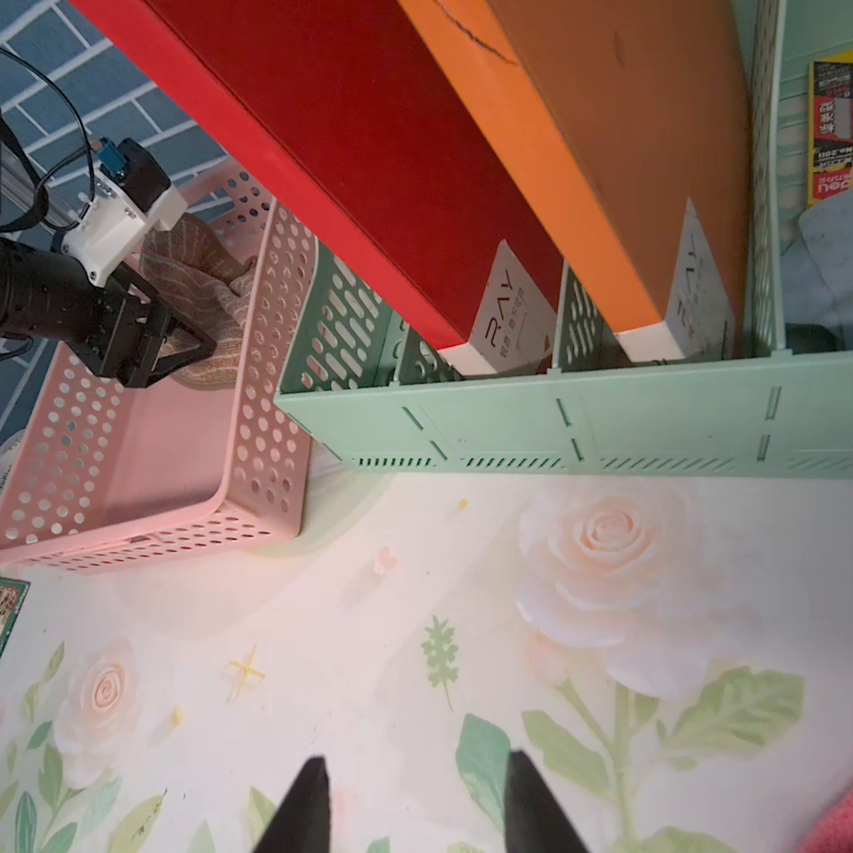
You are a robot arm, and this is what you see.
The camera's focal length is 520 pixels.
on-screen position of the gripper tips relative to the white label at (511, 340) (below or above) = below
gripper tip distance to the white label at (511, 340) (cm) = 20.9
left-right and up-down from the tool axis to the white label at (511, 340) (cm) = right by 5.4 / up by 2.8
